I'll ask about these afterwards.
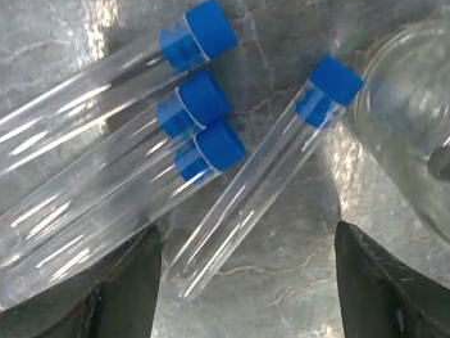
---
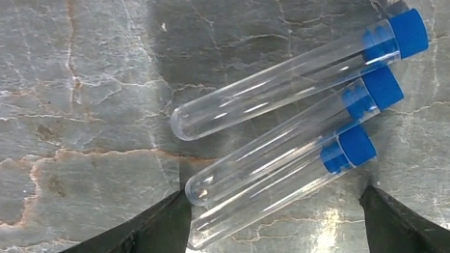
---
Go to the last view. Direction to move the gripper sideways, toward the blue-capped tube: right.
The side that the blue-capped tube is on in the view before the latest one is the right.
